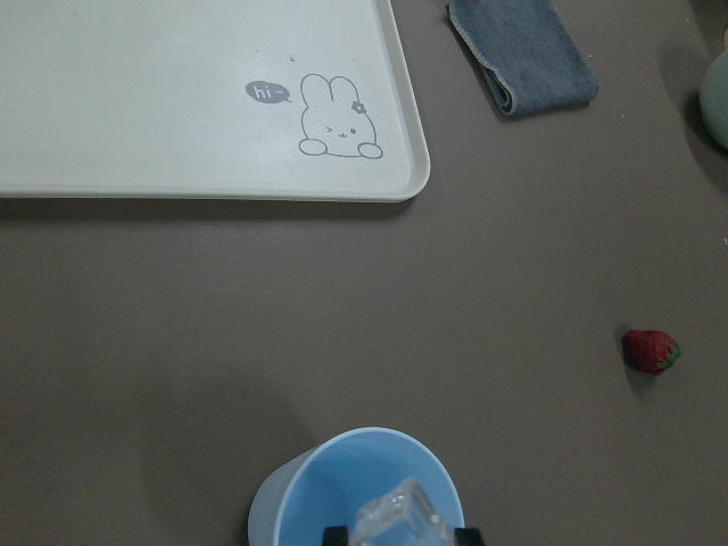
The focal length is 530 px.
### Say the depth of the spot at x=627, y=455. Use millimeters. Don't use digits.
Three hundred sixty-five millimetres.

### Say the depth of the spot at x=694, y=189. Use millimeters. Don't use digits.
Five hundred twelve millimetres.

### Say the depth of the spot at x=30, y=130. Use millimeters. Don't use digits.
Two hundred sixty-five millimetres.

### Say the depth of the spot at x=413, y=67. Use millimeters. Don't use digits.
Four hundred millimetres.

### Say the depth of the spot at x=247, y=455. Use millimeters. Don't use digits.
Two hundred sixty millimetres.

### Say the depth of the spot at x=117, y=513. Use millimeters. Don't use digits.
Two hundred twenty-nine millimetres.

